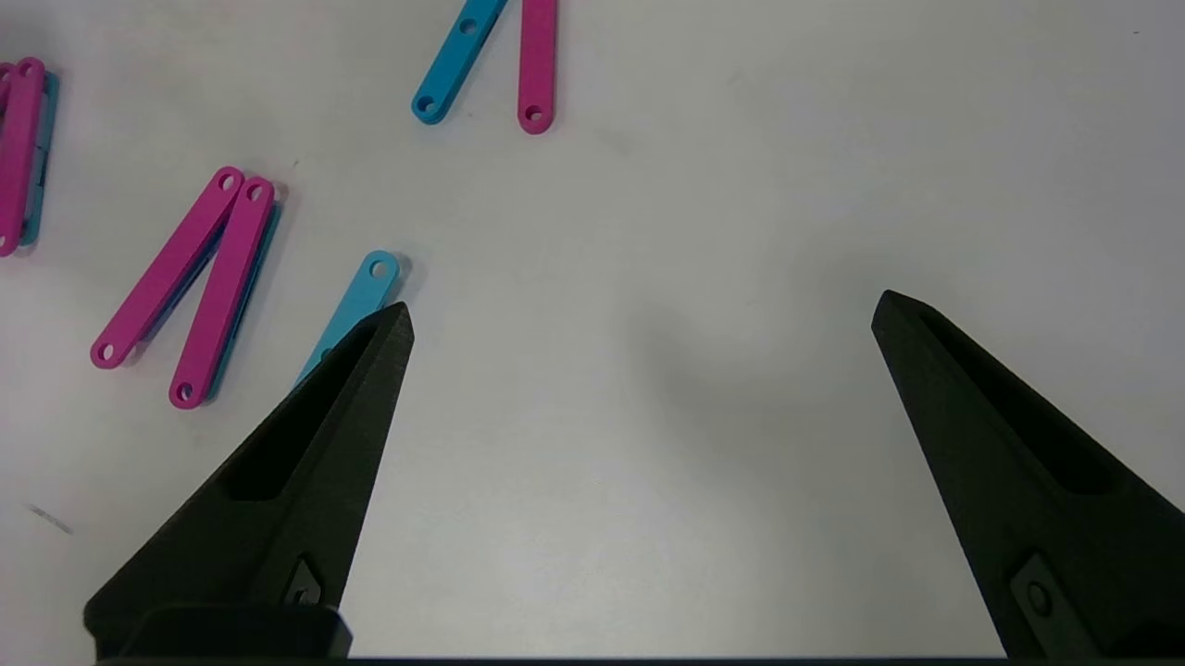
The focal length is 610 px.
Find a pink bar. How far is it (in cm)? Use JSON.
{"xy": [216, 315], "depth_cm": 31.4}
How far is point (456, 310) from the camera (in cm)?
30.4
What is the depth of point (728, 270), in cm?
28.5
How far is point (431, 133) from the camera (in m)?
0.328
